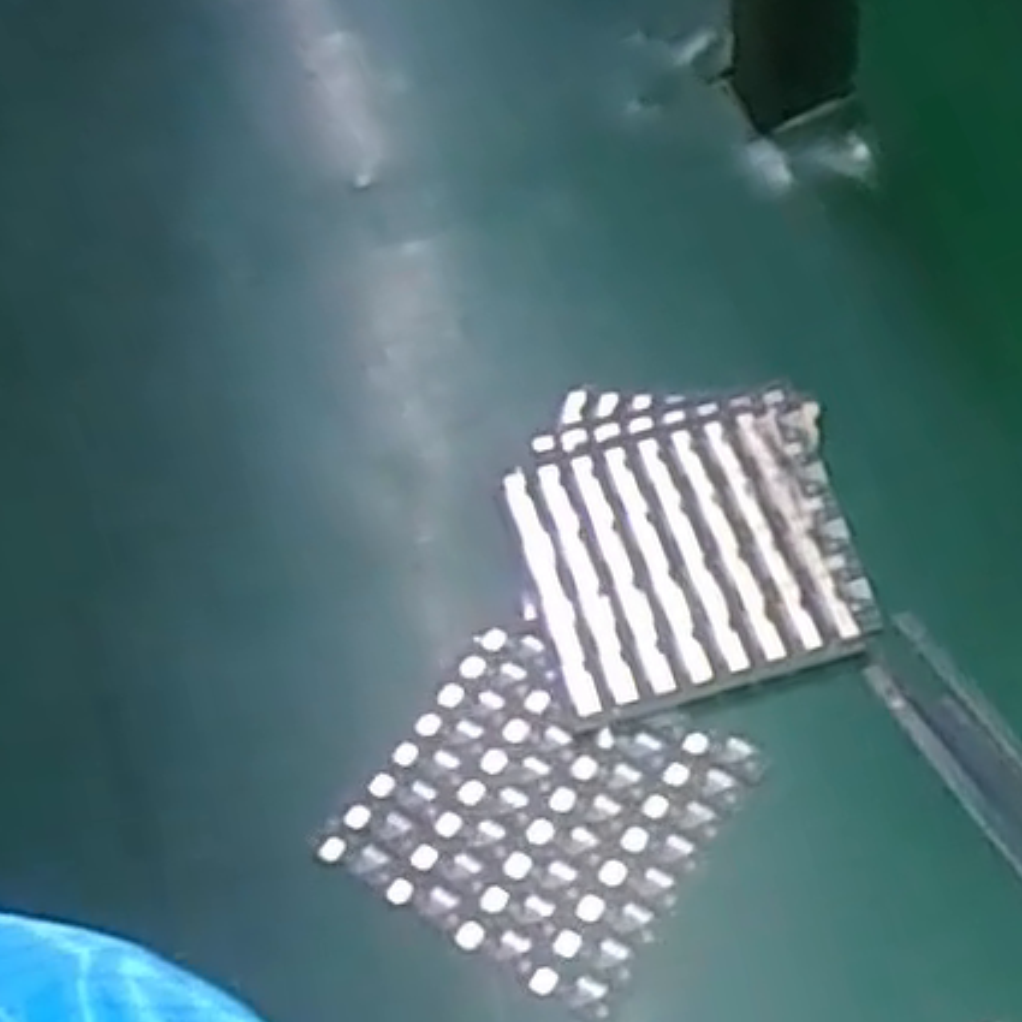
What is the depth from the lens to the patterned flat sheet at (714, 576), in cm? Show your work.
Opposite edges: (532, 606), (844, 519)
Actual size across the view ≈ 11.1 cm
Apparent size = √((844 − 532)² + (606 − 519)²) = 324 px
Focal length ≈ 1580 px
Distance = focal length × actual size / apparent size = 1580 × 11.1 / 324 = 54.1 cm
